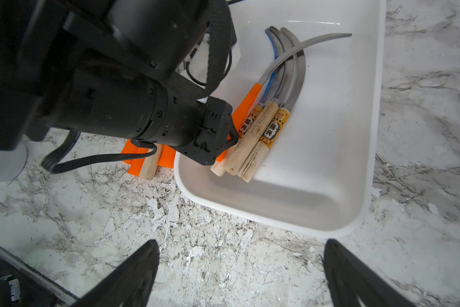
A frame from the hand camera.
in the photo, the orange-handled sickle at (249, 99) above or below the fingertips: Above
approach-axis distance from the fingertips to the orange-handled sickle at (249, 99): 9.5 inches
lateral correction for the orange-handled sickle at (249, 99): Right
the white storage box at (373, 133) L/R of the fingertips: Right
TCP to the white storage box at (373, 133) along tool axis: 5.0 inches
